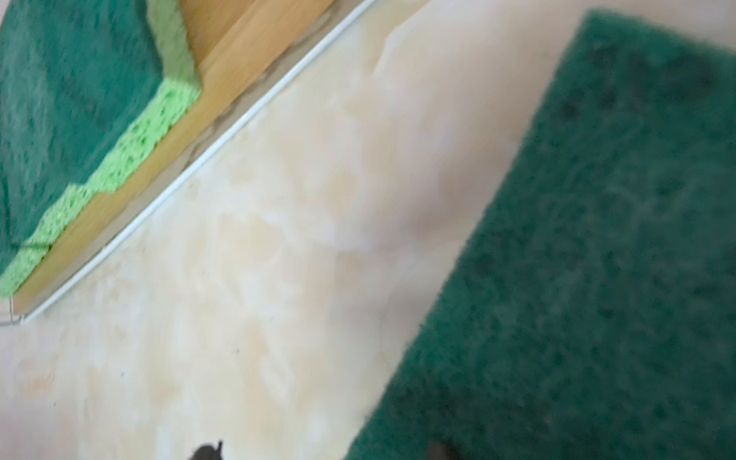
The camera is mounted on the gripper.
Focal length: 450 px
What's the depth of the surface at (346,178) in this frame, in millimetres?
134 millimetres
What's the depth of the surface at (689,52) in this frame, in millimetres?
81 millimetres
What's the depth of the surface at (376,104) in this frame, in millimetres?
128 millimetres
